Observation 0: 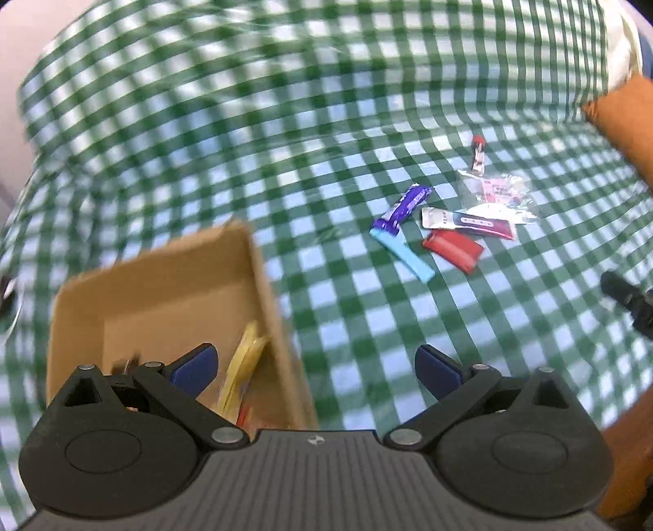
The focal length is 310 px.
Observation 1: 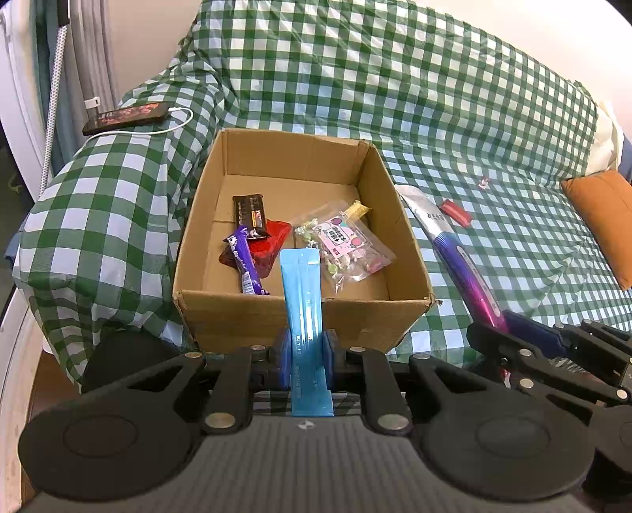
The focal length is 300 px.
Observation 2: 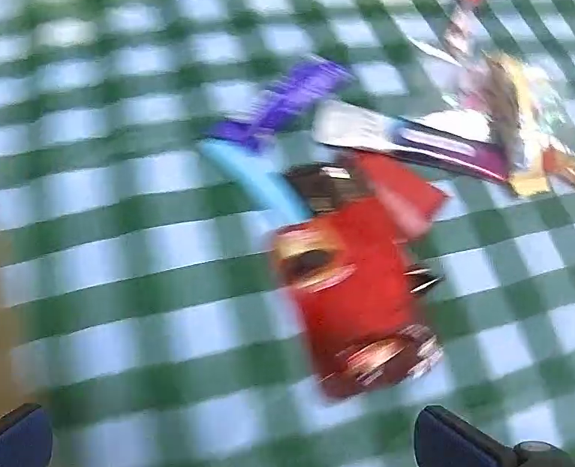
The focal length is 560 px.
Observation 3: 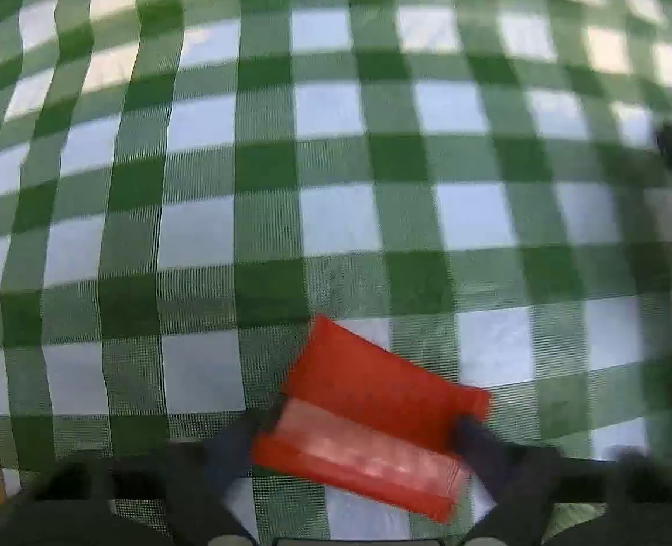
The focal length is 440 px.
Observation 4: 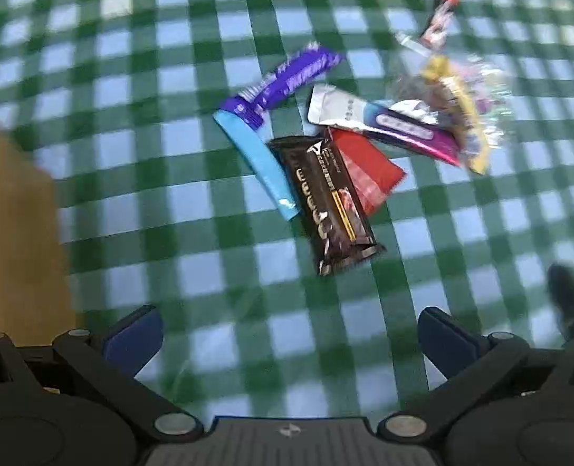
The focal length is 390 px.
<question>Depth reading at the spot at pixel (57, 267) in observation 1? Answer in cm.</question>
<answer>22.6</answer>
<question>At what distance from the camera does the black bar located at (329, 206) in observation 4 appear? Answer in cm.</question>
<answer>30.5</answer>
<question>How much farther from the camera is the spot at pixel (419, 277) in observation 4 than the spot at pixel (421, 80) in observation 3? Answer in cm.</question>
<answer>11.8</answer>
